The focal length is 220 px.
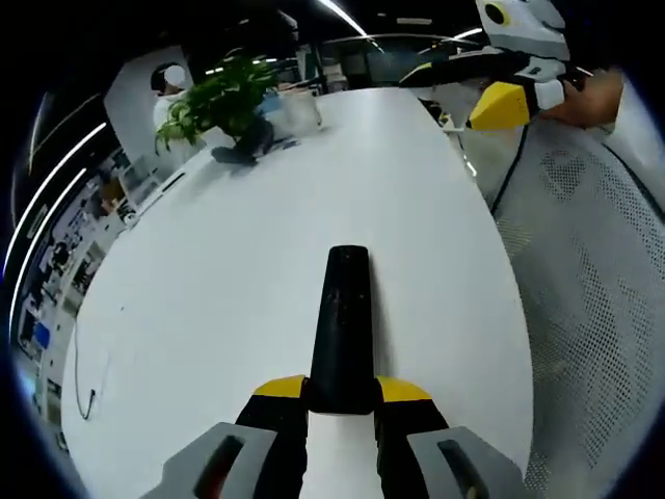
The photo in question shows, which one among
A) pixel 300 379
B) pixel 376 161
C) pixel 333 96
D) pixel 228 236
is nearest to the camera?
pixel 300 379

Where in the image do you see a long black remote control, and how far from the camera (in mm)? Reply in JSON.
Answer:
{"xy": [341, 326], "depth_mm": 126}

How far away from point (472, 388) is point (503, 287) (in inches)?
3.82

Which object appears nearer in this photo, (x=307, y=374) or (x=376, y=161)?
(x=307, y=374)

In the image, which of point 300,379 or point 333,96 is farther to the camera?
point 333,96

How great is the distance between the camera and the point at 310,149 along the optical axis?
0.43 m

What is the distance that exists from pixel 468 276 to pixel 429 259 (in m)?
0.04

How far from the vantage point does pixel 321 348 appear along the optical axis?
0.12 meters

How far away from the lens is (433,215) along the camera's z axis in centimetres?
23.6

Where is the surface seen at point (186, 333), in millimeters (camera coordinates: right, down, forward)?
(-182, 76, 197)

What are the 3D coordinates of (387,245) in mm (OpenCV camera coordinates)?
(43, -22, 221)

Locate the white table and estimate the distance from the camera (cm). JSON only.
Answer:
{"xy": [229, 260], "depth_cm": 25.4}

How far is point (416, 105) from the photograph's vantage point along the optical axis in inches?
23.36

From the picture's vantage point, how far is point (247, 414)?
6.5 centimetres

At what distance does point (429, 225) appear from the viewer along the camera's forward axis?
0.748ft

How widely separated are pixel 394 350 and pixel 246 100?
0.61 metres

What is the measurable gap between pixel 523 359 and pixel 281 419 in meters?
0.18

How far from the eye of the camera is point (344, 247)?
0.605 feet

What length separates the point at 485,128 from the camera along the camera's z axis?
3.39 inches
